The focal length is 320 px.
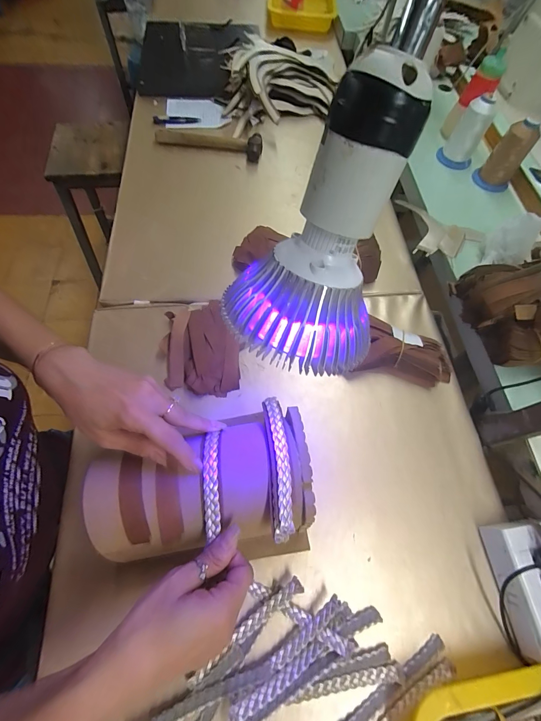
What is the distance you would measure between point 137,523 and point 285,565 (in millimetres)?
178

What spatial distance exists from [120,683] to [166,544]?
0.093 m

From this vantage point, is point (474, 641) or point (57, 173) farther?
point (57, 173)

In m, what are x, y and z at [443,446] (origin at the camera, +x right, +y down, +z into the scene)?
(0.229, 0.114, 0.420)

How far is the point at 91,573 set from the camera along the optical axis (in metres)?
0.338

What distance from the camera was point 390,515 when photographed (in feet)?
1.261

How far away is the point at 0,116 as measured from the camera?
132.8cm

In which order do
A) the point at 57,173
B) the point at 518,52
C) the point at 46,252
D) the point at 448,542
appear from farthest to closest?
the point at 46,252, the point at 57,173, the point at 518,52, the point at 448,542

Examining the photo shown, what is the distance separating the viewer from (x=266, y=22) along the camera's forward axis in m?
0.864

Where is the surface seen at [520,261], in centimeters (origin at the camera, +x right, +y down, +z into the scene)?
(40.0, -15.8, 50.7)

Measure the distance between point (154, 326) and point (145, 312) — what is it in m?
0.024

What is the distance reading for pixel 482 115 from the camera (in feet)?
1.831

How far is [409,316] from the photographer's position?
520 mm

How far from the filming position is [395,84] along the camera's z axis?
0.361ft

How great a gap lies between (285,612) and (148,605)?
0.169 meters

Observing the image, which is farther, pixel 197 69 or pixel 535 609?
pixel 197 69

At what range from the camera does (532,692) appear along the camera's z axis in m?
0.287

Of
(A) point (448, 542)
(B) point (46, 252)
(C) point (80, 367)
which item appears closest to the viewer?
(C) point (80, 367)

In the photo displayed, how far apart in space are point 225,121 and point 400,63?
736mm

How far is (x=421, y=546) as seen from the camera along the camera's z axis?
37.3 centimetres

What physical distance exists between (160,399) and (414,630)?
0.359 meters

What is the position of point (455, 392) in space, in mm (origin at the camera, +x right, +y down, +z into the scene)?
(267, 46, 456)

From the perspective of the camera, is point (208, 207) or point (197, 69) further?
point (197, 69)
